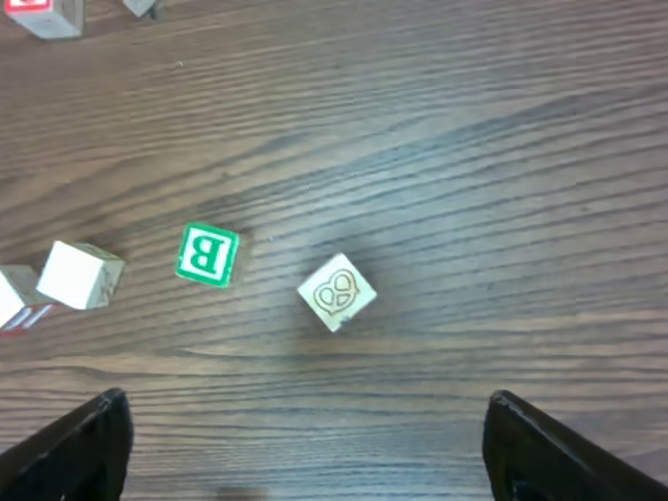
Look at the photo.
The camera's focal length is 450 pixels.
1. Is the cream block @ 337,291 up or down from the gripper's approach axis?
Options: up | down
down
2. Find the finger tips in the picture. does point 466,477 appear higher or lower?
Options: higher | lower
lower
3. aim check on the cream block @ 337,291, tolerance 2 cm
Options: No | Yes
No
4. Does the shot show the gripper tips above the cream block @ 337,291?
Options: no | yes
no
